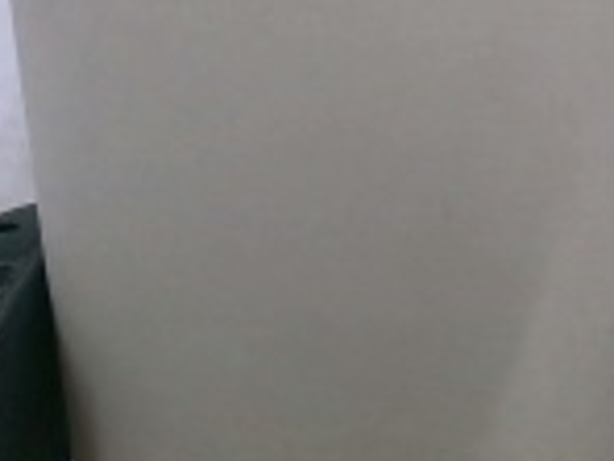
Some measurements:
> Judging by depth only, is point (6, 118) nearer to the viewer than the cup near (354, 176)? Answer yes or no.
no
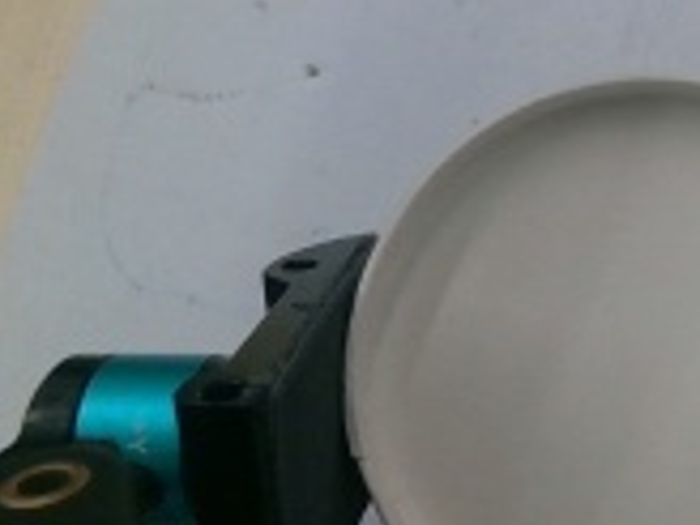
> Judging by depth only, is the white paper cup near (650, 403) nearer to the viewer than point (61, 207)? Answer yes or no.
yes
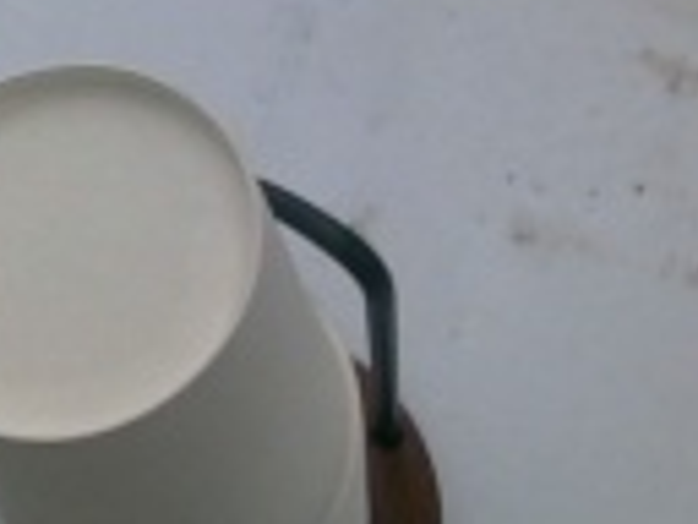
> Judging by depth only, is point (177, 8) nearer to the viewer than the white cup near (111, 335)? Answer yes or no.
no
